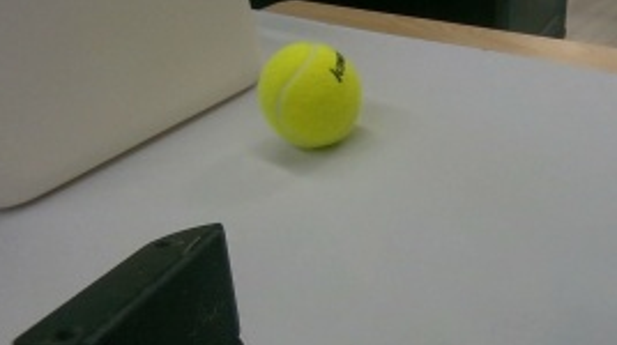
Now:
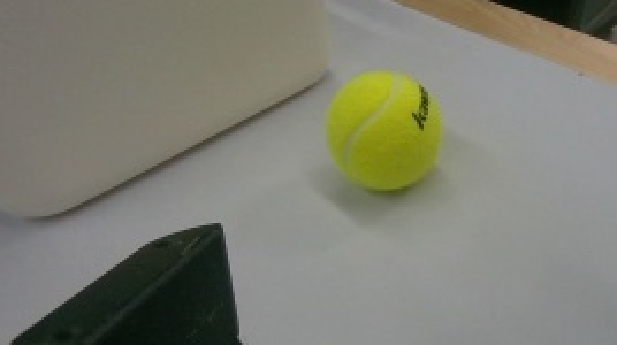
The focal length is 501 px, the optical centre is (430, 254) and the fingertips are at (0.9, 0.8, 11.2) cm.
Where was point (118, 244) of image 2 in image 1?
[82, 232]
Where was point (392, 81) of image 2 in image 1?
[311, 46]
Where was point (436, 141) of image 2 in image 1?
[356, 95]
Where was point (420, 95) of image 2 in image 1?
[336, 56]
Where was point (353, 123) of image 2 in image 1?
[281, 81]
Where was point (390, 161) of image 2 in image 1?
[316, 110]
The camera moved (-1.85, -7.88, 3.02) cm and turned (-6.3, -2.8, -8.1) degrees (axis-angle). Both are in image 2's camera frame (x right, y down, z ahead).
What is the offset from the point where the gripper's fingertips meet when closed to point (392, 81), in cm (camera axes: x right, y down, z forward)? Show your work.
Same point in image 1: (311, 46)
Lens distortion: small
With the camera's turn undone = (311, 46) rotated by (6.3, 2.8, 8.1) degrees = (366, -34)
Shift in y = -34 − 81 = -115 px
Pixels from centre = -34 − 254 = -288 px
Depth = (focal length × move down − pixels from centre × move ahead) / shift = (501 × (-7.88) − (-288) × 3.02) / (-115) = (-3947.88 − (-869.76)) / (-115) = -3078.12 / (-115) = 26.8 cm
Right of the camera = (x − centre x) × depth / focal length = (392 − 430) × 26.8 / 501 = -2.0 cm
Down from the camera = (y − centre y) × depth / focal length = (81 − 254) × 26.8 / 501 = -9.3 cm
Offset = (right, down, depth) − fingertips = (-2.0, -9.3, 26.8) − (0.9, 0.8, 11.2) = (-2.9, -10.1, 15.6) cm
Between the fingers? no
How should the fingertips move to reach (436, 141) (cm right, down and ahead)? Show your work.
Same point in image 1: (356, 95)
Lens distortion: small
With the camera's turn undone = (356, 95) rotated by (6.3, 2.8, 8.1) degrees = (406, 25)
Shift in y = 25 − 141 = -116 px
Pixels from centre = 25 − 254 = -229 px
Depth = (focal length × move down − pixels from centre × move ahead) / shift = (501 × (-7.88) − (-229) × 3.02) / (-116) = (-3947.88 − (-691.58)) / (-116) = -3256.3 / (-116) = 28.1 cm
Right of the camera = (x − centre x) × depth / focal length = (436 − 430) × 28.1 / 501 = 0.3 cm
Down from the camera = (y − centre y) × depth / focal length = (141 − 254) × 28.1 / 501 = -6.3 cm
Offset = (right, down, depth) − fingertips = (0.3, -6.3, 28.1) − (0.9, 0.8, 11.2) = (-0.6, -7.1, 16.9) cm
Between the fingers? no
